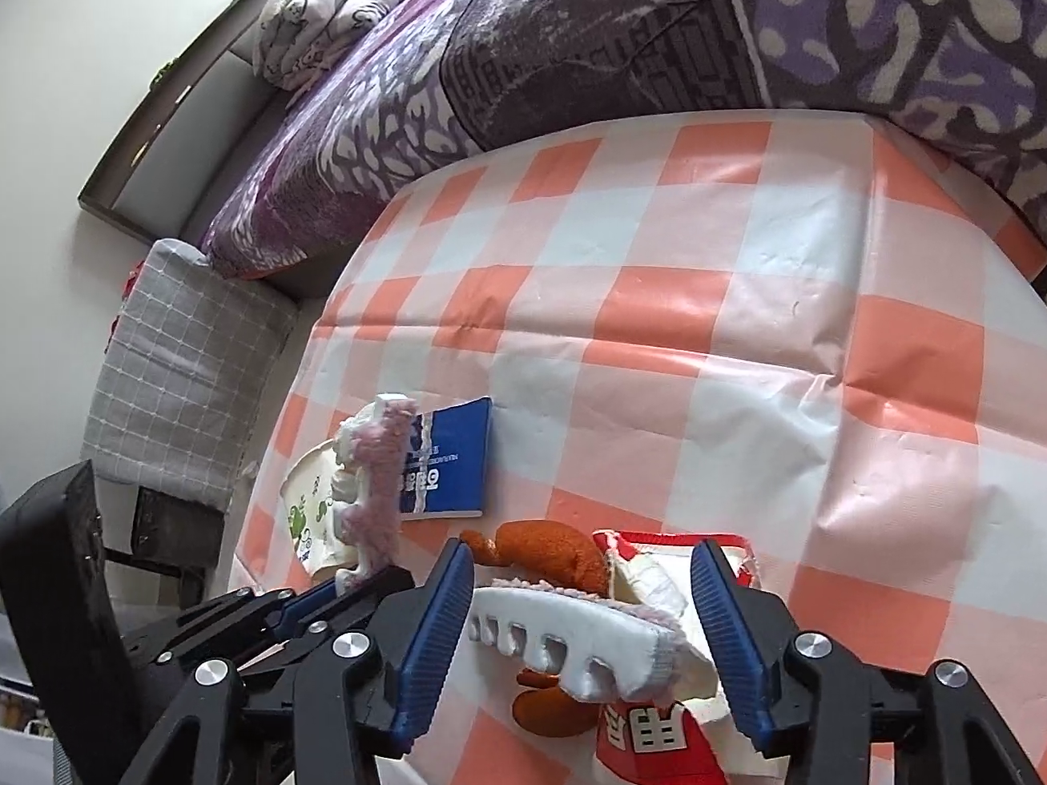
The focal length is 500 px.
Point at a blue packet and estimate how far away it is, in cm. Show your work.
Pixel: (443, 481)
Opposite edges: (440, 517), (449, 407)
Apparent size = sqrt((449 - 440)^2 + (517 - 407)^2) = 110 px
Actual size ≈ 5.4 cm
Depth = focal length * actual size / apparent size = 500 * 5.4 / 110 = 24.5 cm
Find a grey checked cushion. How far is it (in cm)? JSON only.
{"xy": [198, 340], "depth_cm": 103.2}
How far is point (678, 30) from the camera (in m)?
0.23
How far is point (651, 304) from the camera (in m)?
0.21
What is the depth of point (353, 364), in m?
0.35
